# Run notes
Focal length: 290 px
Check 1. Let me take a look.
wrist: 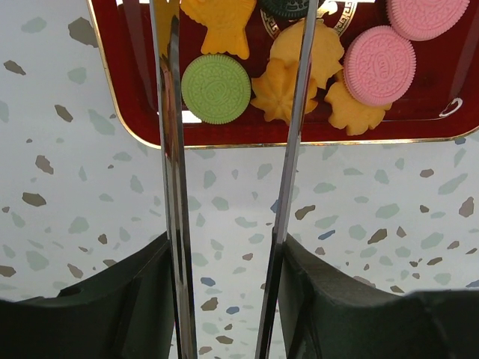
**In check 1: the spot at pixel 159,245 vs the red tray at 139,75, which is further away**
the red tray at 139,75

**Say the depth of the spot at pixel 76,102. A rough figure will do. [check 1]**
200 mm

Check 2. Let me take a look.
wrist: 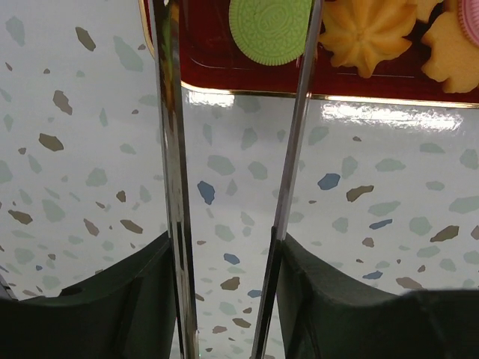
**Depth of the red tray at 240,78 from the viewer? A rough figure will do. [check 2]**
158 mm

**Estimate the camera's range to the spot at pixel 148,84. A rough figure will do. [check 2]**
180 mm

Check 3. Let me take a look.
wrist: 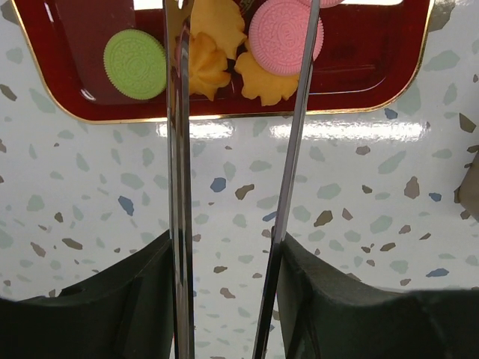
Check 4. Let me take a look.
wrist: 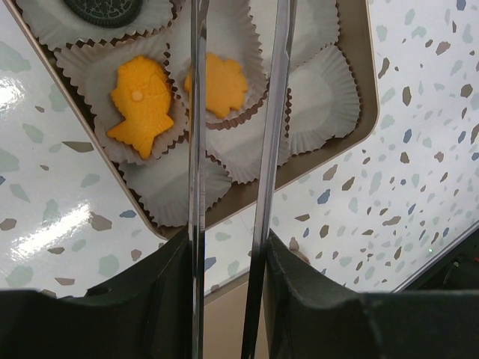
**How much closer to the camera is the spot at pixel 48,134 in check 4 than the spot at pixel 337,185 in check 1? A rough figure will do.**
45 mm

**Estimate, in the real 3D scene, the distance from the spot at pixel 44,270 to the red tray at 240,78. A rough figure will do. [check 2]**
317 mm

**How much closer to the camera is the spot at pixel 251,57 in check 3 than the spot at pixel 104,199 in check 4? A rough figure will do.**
39 mm

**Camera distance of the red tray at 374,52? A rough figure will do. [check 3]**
185 mm

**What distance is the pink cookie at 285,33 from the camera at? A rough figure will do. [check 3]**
169 mm

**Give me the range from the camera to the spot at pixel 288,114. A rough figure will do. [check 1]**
181 mm

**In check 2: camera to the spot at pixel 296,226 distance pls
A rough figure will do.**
226 mm

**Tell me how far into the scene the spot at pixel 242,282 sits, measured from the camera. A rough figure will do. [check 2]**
276 mm

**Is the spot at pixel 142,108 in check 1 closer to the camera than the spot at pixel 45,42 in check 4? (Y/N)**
N

